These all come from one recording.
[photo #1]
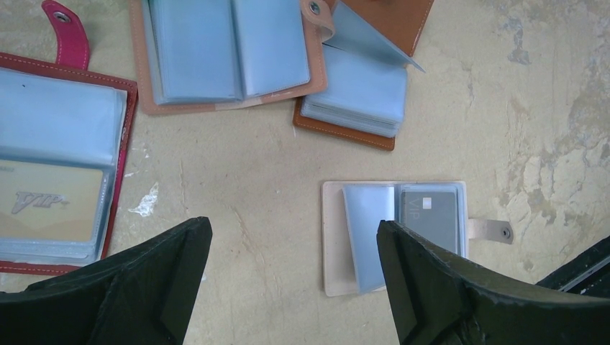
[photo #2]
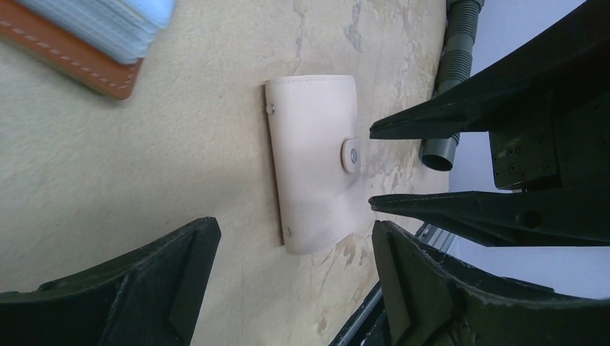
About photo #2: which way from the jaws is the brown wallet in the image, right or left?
left
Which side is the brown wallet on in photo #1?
right
